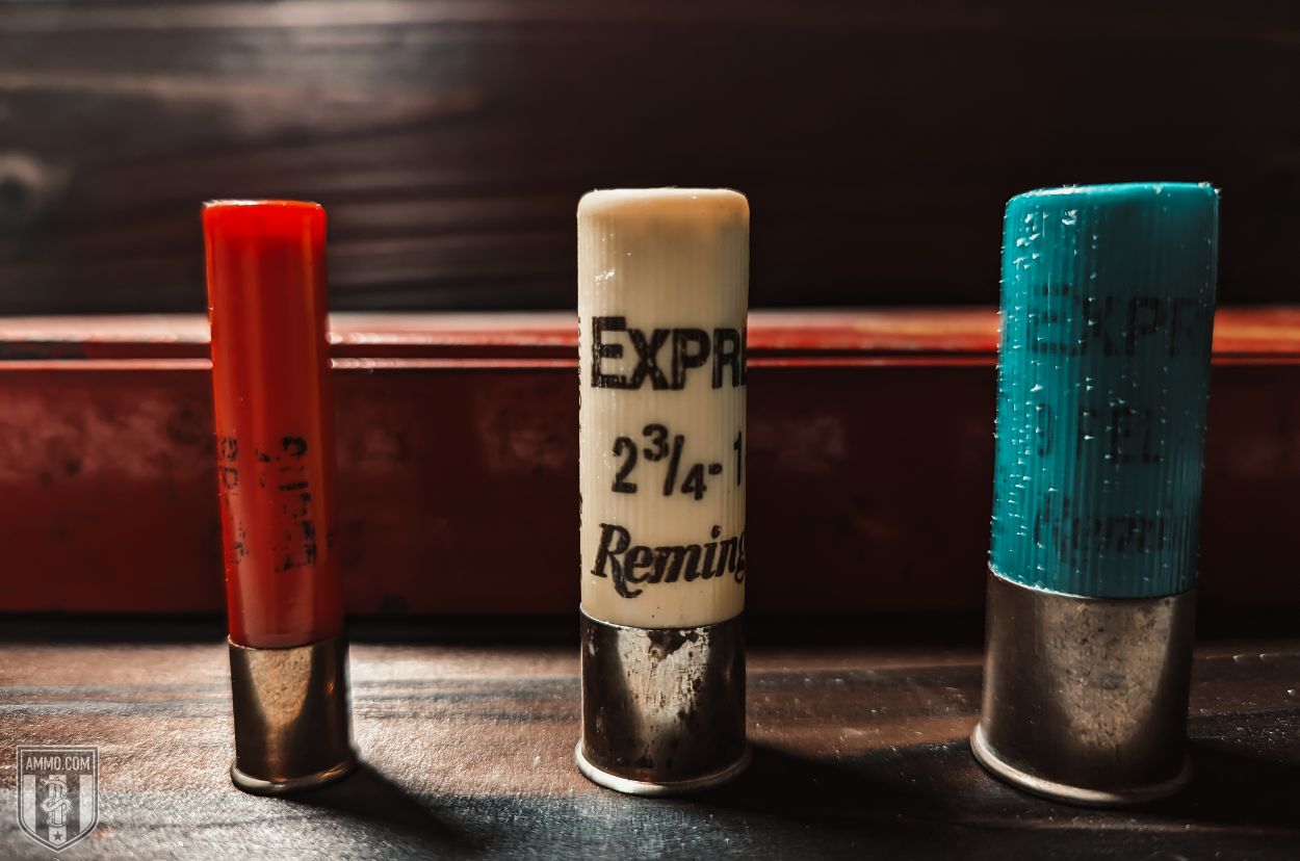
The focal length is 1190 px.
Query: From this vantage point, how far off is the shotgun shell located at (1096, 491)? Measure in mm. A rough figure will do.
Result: Approx. 114 mm.
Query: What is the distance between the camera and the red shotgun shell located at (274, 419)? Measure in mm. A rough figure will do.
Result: Approx. 114 mm.
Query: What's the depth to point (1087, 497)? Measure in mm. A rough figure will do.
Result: Approx. 115 mm.
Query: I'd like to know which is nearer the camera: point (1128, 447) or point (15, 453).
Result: Point (1128, 447).
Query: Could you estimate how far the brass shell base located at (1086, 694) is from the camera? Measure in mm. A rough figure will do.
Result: Approx. 116 mm.
